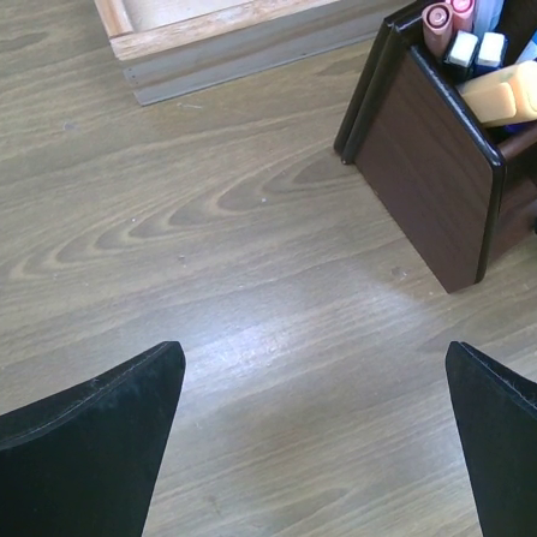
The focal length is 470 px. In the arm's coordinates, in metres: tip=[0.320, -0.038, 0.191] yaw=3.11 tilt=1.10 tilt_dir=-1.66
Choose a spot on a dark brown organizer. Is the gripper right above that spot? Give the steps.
Dark brown organizer: pixel (465, 189)
Going straight down, the gripper lands at: (296, 378)
Gap right in the picture ≈ 0.082 m
Gap up in the picture ≈ 0.091 m
Picture right, in the arm's axes = (cos(yaw), sin(yaw)) = (cos(3.11), sin(3.11)) = (-1.000, 0.032)
Picture up, in the arm's axes = (-sin(yaw), cos(yaw)) = (-0.032, -1.000)
Move = gap right × picture right + gap up × picture up = 0.082 × (-1.000, 0.032) + 0.091 × (-0.032, -1.000) = (-0.085, -0.088) m
Goal = tip + move = (0.320, -0.038) + (-0.085, -0.088) = (0.235, -0.126) m
Distance to move = √((-0.085)² + (-0.088)²) = 0.122 m
Lined up (within 0.02 m)? 0.122 ≥ 0.02, so no
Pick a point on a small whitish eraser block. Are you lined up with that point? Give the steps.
Small whitish eraser block: pixel (463, 51)
Going straight down, the gripper lands at: (296, 378)
Gap right in the picture ≈ 0.065 m
Gap up in the picture ≈ 0.131 m
Picture right, in the arm's axes = (cos(yaw), sin(yaw)) = (cos(3.11), sin(3.11)) = (-1.000, 0.032)
Picture up, in the arm's axes = (-sin(yaw), cos(yaw)) = (-0.032, -1.000)
Move = gap right × picture right + gap up × picture up = 0.065 × (-1.000, 0.032) + 0.131 × (-0.032, -1.000) = (-0.069, -0.129) m
Goal = tip + move = (0.320, -0.038) + (-0.069, -0.129) = (0.251, -0.167) m
Distance to move = √((-0.069)² + (-0.129)²) = 0.146 m
Lined up (within 0.02 m)? 0.146 ≥ 0.02, so no
